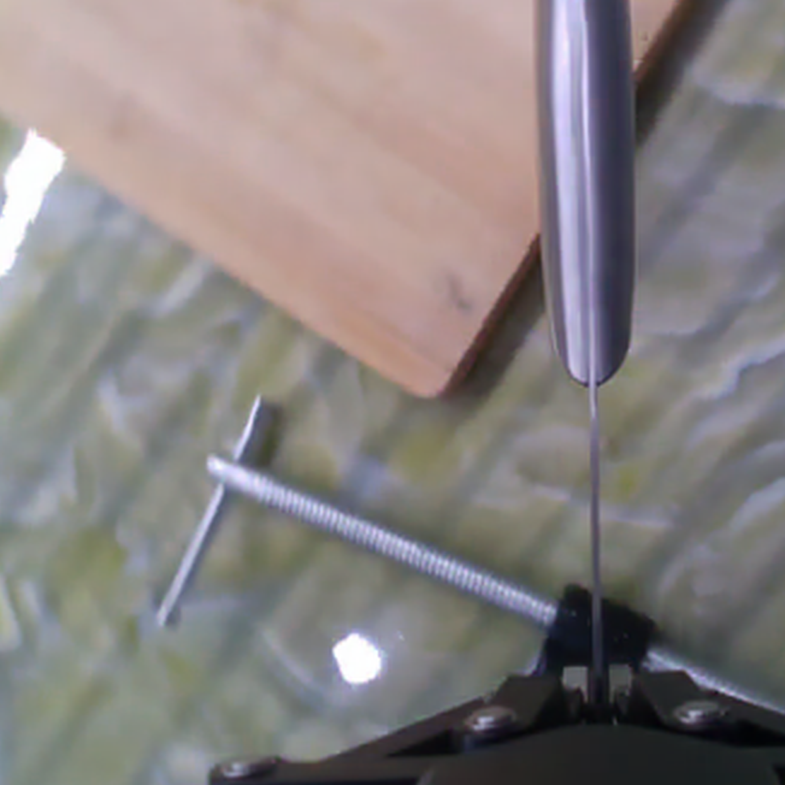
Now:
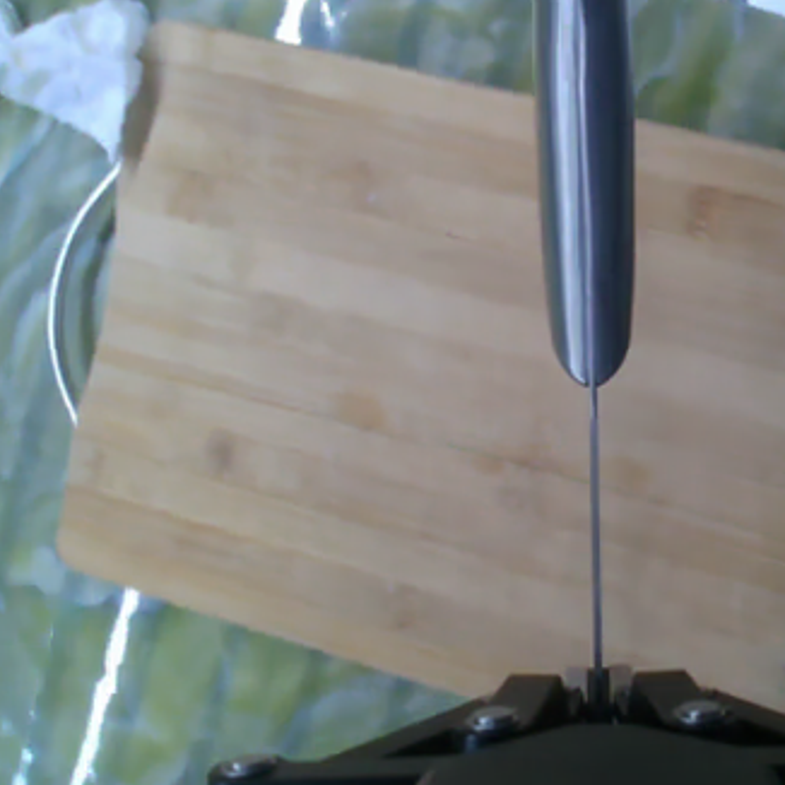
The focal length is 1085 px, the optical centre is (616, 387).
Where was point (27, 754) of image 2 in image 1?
out of view
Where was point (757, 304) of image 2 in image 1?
out of view
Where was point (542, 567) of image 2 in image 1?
[260, 114]
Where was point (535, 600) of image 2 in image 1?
[244, 144]
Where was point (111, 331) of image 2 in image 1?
out of view
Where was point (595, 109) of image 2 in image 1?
moved
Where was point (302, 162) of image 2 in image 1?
out of view
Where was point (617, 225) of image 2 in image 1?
moved
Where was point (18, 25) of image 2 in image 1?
out of view
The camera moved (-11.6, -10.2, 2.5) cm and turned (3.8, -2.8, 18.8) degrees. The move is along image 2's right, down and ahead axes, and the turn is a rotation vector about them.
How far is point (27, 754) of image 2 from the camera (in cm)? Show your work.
Match in image 1: out of view, so can't triangulate
Depth by eye ≈ 50.3 cm
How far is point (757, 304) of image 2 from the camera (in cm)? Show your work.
Match in image 1: out of view, so can't triangulate
Depth by eye ≈ 40.0 cm
